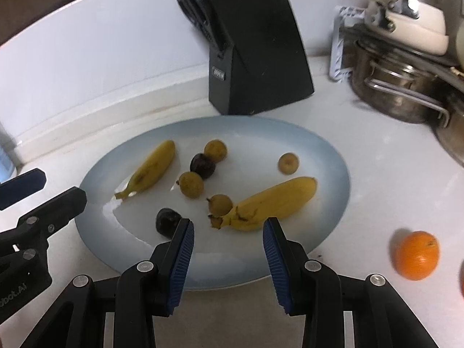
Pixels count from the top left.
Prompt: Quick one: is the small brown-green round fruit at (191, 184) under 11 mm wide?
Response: No

